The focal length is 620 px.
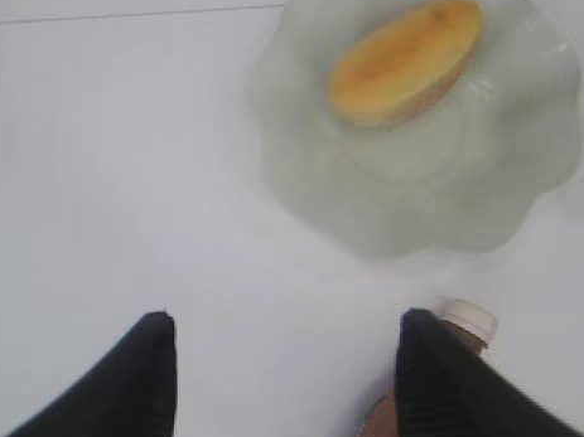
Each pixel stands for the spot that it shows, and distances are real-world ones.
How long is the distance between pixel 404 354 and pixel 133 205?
14.39 inches

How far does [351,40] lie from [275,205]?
131mm

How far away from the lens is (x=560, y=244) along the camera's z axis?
0.436 m

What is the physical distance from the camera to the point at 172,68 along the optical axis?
0.470m

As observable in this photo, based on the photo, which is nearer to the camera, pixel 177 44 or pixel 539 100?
pixel 539 100

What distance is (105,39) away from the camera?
1.564 ft

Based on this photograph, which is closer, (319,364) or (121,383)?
(121,383)

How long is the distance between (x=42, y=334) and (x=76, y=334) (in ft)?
0.079

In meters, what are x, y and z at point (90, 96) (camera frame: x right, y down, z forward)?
(-0.154, -0.094, 0.468)

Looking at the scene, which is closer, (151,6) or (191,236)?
(191,236)

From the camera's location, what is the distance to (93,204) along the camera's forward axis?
1.481 ft

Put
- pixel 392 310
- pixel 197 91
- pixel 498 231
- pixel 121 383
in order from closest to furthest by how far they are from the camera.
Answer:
pixel 121 383 < pixel 498 231 < pixel 392 310 < pixel 197 91

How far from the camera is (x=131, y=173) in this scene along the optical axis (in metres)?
0.455

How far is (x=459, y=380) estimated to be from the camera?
3.62 inches

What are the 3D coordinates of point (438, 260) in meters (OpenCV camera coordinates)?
(0.101, 0.029, 0.436)

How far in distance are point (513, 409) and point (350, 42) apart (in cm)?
39.2

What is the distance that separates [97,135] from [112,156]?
2.1cm

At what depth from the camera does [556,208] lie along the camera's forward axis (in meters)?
0.441

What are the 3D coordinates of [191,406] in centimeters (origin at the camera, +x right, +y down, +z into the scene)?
(-6.8, 12.6, 42.2)

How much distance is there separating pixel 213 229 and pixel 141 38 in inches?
6.43

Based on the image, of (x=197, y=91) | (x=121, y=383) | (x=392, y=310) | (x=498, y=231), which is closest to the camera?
(x=121, y=383)

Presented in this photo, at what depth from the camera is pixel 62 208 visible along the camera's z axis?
452 mm

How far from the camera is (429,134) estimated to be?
1.481 ft
